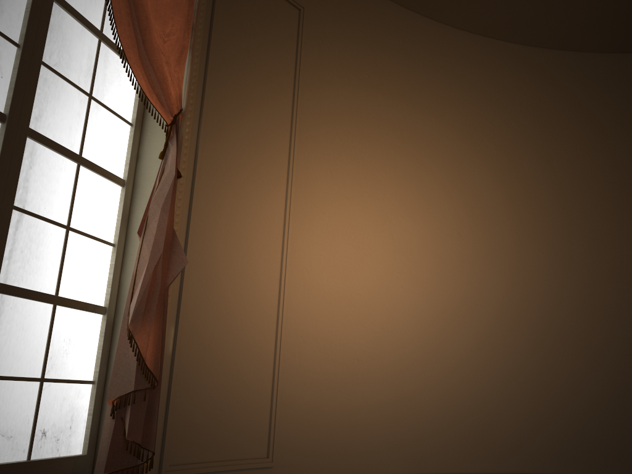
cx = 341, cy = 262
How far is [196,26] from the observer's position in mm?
2813

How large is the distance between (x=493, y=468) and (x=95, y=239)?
2.89 metres

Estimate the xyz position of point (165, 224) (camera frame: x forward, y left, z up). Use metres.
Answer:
(2.42, 0.78, 0.16)

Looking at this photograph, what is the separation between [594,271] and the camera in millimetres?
4178

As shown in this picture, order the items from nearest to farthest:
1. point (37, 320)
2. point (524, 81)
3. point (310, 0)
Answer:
1. point (37, 320)
2. point (310, 0)
3. point (524, 81)

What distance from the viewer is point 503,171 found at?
426 centimetres

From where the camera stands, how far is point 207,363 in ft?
8.70

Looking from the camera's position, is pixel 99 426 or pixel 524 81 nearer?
pixel 99 426

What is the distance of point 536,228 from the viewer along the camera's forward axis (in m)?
4.21

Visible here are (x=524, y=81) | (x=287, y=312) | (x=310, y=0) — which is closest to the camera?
(x=287, y=312)

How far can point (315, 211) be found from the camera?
11.1 feet

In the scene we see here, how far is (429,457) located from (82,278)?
237cm

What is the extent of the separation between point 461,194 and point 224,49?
201 cm

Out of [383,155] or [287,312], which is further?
[383,155]

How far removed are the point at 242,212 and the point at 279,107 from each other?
2.45 feet

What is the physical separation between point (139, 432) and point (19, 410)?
0.45 meters

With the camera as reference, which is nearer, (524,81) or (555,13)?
(555,13)

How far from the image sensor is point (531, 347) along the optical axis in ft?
13.0

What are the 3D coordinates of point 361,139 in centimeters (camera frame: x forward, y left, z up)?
(373, -14, 83)

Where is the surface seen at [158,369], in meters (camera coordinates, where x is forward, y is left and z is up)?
(2.31, 0.77, -0.45)

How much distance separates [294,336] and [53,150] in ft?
5.05

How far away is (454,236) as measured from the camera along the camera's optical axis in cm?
398

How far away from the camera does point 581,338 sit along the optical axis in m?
4.05
